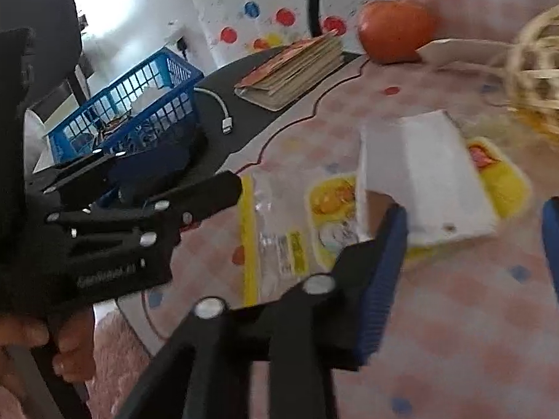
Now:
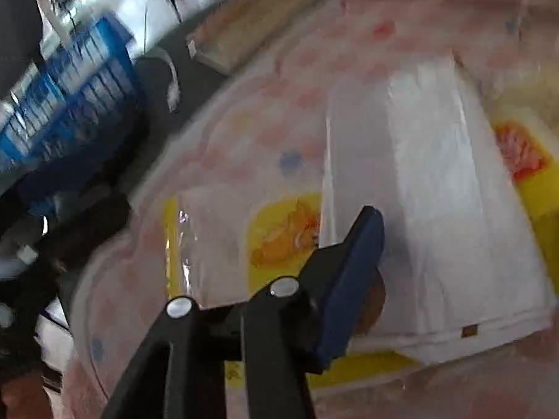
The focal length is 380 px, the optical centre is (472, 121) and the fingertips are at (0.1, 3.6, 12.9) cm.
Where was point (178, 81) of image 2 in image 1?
[228, 112]
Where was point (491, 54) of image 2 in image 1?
[466, 107]
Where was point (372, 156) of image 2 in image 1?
[393, 170]
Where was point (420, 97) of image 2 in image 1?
[424, 136]
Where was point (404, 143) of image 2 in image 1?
[415, 163]
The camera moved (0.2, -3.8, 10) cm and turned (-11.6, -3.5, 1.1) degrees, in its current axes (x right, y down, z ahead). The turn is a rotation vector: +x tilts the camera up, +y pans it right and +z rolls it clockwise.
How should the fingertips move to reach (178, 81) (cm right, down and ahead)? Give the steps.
Same point in image 1: (228, 112)
Lens distortion: too large to triangulate
Depth by eye ≈ 22.0 cm
Right of the camera ≈ -22.0 cm
Down from the camera ≈ -3.0 cm
From the fingertips = (right, down, depth) - fingertips = (-22.0, -3.0, 22.0) - (0.1, 3.6, 12.9) = (-22.1, -6.6, 9.1) cm
Is that point where the fingertips would close? no
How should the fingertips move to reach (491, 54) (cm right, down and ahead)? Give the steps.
Same point in image 1: (466, 107)
Lens distortion: small
Without the rotation = (466, 107) rotated by (11.6, 3.5, -1.1) degrees = (488, 28)
Shift in y = 28 - 54 = -26 px
Pixels from centre = 28 - 121 = -93 px
Depth = (focal length · move down - pixels from centre · move ahead) / shift = (380 · (-3.8) - (-93) · 10) / (-26) = (-1444 - (-930)) / (-26) = -514 / (-26) = 19.8 cm
Right of the camera = (x - centre x) · depth / focal length = (491 - 472) · 19.8 / 380 = 1.0 cm
Down from the camera = (y - centre y) · depth / focal length = (54 - 121) · 19.8 / 380 = -3.5 cm
From the fingertips = (right, down, depth) - fingertips = (1.0, -3.5, 19.8) - (0.1, 3.6, 12.9) = (0.9, -7.1, 6.9) cm
Is that point where the fingertips would close? no
